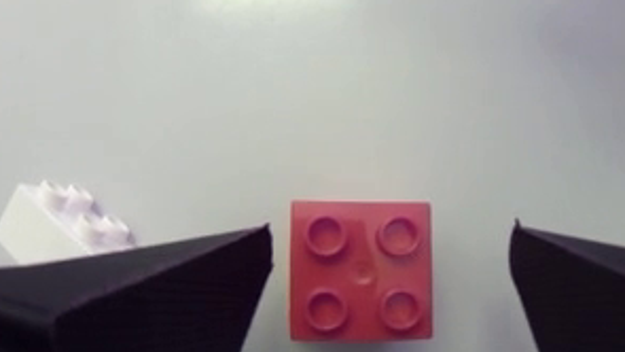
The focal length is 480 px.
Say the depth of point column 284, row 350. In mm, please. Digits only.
143
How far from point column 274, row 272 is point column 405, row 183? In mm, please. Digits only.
48
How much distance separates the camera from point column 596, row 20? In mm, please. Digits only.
146
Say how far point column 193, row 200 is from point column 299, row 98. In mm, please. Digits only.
46
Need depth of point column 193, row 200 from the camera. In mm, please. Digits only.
147
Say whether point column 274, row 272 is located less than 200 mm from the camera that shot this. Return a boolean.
true
